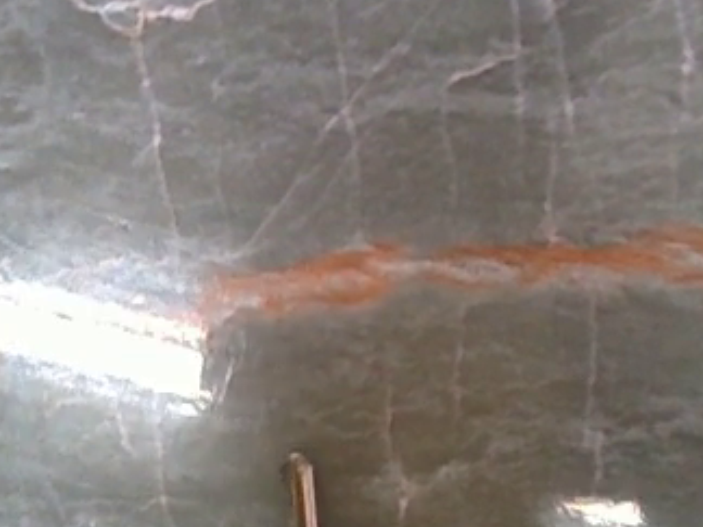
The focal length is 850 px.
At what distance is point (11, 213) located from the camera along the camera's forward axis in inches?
3.47

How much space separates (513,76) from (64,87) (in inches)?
1.71

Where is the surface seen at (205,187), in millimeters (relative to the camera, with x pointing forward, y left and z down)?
(85, 15, -8)

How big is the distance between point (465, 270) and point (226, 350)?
27 millimetres

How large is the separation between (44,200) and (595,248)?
5.6cm

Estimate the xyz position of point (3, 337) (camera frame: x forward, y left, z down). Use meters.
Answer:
(0.092, 0.038, 0.008)

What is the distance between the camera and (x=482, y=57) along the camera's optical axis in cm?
7.9

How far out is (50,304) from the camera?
91 millimetres

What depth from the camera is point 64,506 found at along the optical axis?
0.098 meters

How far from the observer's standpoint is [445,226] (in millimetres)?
84

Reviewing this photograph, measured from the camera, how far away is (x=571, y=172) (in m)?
0.082

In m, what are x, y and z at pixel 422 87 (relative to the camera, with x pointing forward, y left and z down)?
(0.081, -0.007, -0.016)

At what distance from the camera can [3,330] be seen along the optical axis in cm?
9.2

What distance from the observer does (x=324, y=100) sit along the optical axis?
8.2cm

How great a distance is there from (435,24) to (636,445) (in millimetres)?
48

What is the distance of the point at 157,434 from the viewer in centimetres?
9.4

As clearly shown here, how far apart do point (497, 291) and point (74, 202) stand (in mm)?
44
